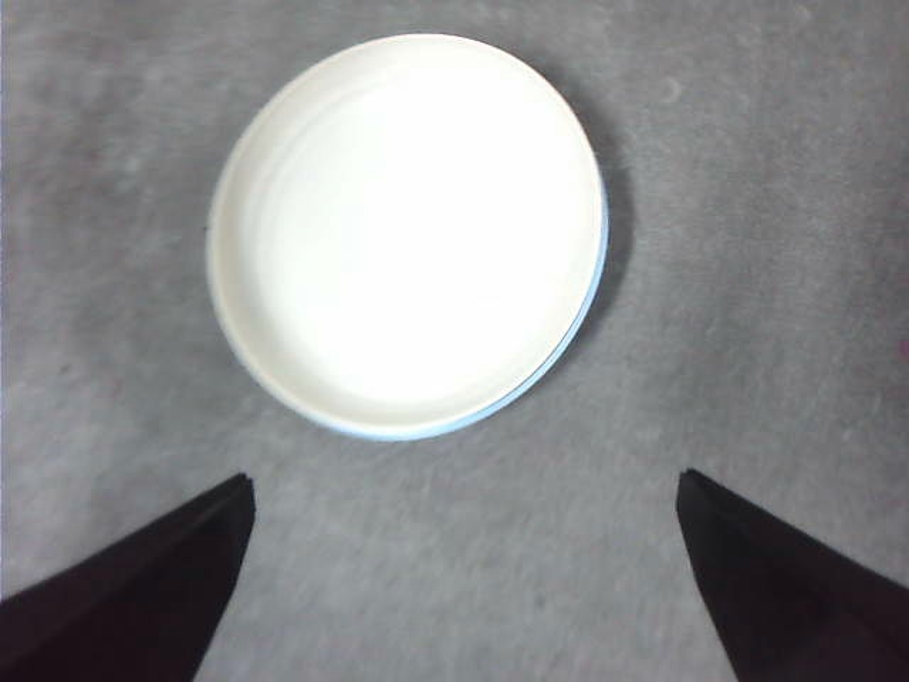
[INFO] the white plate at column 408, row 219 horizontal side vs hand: Left
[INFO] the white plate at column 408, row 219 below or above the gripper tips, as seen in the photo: Above
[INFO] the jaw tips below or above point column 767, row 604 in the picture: Above
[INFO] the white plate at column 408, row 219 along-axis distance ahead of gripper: 24.6 centimetres
